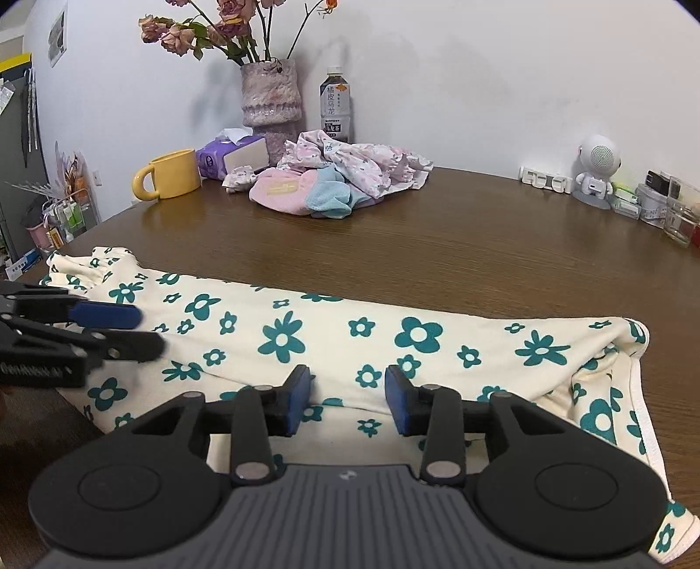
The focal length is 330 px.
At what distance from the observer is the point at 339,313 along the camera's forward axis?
0.659 feet

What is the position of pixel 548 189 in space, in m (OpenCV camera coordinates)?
(0.371, -0.200, 0.506)

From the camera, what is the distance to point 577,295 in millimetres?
236

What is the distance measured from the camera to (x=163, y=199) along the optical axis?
527 mm

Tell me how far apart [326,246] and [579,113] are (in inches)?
21.89

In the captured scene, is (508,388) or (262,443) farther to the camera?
(508,388)

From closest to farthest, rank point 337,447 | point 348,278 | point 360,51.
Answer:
point 337,447 < point 348,278 < point 360,51

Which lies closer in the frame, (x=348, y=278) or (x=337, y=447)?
(x=337, y=447)

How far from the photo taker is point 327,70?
0.55 meters

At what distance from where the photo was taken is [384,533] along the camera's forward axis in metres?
0.04

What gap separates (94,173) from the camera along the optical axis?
47.44 inches

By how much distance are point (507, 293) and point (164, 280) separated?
0.29 m

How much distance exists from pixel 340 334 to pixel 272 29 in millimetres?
782

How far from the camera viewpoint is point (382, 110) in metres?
0.61

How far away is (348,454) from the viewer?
132mm

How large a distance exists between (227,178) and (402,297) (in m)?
0.38

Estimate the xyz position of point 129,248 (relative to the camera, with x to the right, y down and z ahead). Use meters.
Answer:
(-0.284, -0.062, 0.352)
